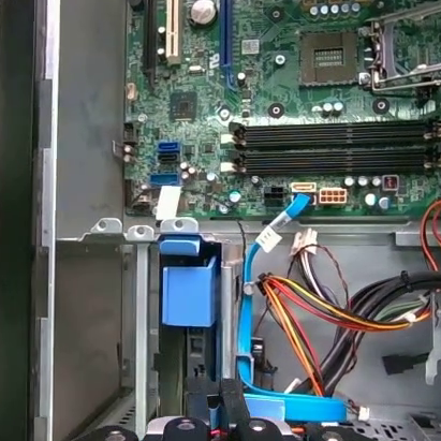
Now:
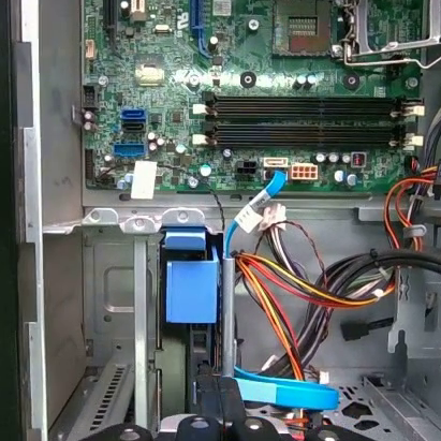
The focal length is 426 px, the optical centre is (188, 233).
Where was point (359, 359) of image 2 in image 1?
[405, 397]
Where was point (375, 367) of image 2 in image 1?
[423, 406]
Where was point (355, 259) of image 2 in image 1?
[387, 282]
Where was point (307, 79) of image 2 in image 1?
[333, 107]
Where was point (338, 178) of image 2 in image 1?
[369, 202]
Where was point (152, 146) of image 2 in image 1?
[185, 175]
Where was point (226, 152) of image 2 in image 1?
[254, 179]
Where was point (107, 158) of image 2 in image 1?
[144, 187]
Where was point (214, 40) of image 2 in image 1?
[241, 75]
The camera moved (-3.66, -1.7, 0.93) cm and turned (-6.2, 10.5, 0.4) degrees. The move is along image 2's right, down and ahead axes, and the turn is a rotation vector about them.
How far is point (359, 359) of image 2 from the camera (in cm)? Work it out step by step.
Same point in image 1: (405, 397)
Lens distortion: small
With the camera's turn undone = (405, 397) rotated by (6.2, -10.5, -0.4) degrees = (310, 335)
Parallax in x = 310 - 359 = -49 px
Pixels from centre = 310 - 188 = 122 px
Depth = (focal length * move right - pixels from centre * move ahead) / parallax = (426 * (-3.66) - 122 * 0.93) / (-49) = (-1559.16 - 113.46) / (-49) = -1672.62 / (-49) = 34.1 cm
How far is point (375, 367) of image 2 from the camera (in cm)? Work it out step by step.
Same point in image 1: (423, 406)
Lens distortion: small
With the camera's turn undone = (423, 406) rotated by (6.2, -10.5, -0.4) degrees = (324, 342)
Parallax in x = 324 - 375 = -51 px
Pixels from centre = 324 - 188 = 136 px
Depth = (focal length * move right - pixels from centre * move ahead) / parallax = (426 * (-3.66) - 136 * 0.93) / (-51) = (-1559.16 - 126.48) / (-51) = -1685.64 / (-51) = 33.1 cm
